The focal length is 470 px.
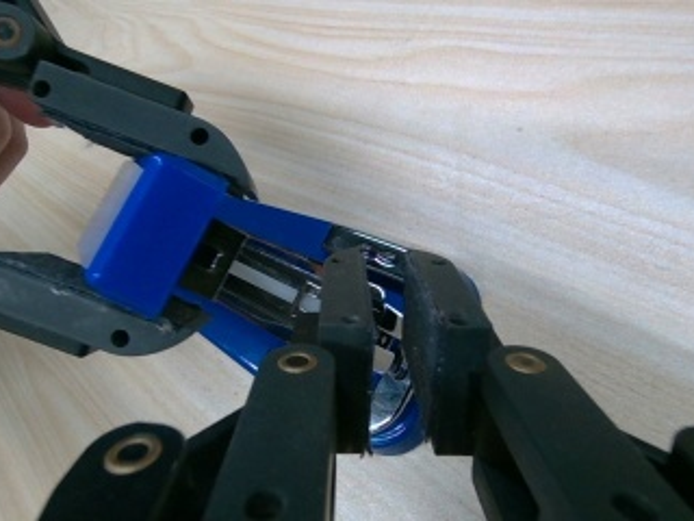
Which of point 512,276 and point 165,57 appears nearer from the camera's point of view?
point 512,276

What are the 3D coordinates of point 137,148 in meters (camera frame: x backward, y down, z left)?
(-0.085, -0.020, 0.038)

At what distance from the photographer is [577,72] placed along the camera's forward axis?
0.490ft

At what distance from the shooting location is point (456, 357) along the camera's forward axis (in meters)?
0.066

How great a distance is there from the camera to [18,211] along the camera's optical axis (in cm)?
28.5

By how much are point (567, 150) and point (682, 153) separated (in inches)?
1.13

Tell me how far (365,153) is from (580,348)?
9.9 centimetres

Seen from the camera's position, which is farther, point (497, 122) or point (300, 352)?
point (497, 122)

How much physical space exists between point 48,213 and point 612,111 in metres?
0.282

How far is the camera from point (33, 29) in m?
0.081

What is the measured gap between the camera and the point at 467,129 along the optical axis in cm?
16.0

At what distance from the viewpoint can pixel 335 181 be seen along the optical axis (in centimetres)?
17.9

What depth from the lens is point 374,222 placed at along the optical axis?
0.164 metres

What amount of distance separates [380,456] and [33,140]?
0.312 meters

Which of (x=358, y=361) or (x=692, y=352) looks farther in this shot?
(x=692, y=352)

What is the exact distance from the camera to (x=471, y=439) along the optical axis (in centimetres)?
7.2

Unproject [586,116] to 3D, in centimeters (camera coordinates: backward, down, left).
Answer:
(-14.3, -4.4, -7.3)
